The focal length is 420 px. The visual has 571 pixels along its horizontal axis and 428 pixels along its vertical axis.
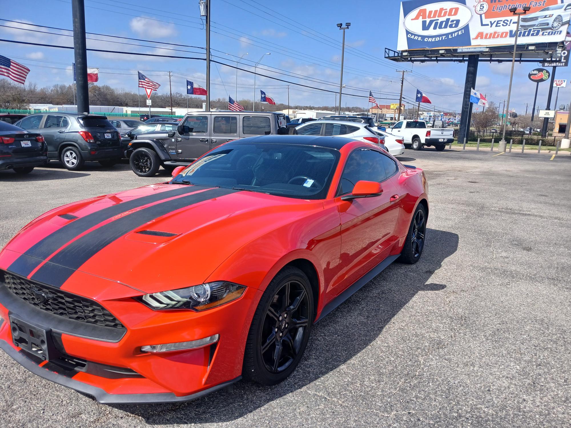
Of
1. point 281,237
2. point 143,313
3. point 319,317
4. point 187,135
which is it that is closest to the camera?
point 143,313

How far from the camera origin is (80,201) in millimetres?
3529

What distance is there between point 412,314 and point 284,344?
1.55 meters

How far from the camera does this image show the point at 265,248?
2520mm

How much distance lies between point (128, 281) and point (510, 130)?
63329mm

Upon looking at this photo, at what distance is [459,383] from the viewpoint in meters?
2.81

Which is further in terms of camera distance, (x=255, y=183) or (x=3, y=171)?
(x=3, y=171)

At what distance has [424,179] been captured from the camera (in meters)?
5.61

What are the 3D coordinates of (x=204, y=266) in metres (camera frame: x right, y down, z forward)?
(-0.43, 0.28, 2.26)

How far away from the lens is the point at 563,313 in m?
3.96

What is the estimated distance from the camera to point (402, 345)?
130 inches

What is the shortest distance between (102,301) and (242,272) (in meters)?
0.72

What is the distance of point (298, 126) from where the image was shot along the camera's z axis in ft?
52.7

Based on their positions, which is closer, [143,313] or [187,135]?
[143,313]

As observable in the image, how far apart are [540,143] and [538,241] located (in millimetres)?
25190

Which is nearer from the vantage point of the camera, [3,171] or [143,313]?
[143,313]

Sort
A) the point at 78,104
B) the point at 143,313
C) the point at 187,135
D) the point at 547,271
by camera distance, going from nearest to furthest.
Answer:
the point at 143,313
the point at 547,271
the point at 187,135
the point at 78,104

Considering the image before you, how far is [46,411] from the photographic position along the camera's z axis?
240cm

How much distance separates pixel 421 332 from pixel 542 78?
6010 cm

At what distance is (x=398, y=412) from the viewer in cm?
249

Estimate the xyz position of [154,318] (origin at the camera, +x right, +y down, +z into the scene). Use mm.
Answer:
(-651, 518, 2104)

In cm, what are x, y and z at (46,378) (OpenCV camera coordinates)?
(-125, 86, 223)

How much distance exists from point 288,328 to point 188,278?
2.91 feet
